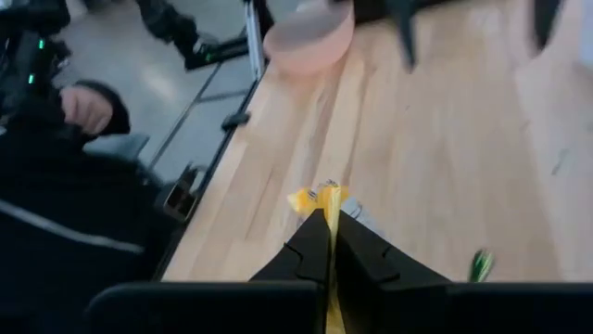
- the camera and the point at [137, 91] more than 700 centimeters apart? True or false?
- False
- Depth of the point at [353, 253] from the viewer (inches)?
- 2.9 inches
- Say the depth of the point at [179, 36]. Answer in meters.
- 0.735 meters
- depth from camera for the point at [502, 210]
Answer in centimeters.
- 27.3 centimeters
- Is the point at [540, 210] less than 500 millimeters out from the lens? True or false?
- True
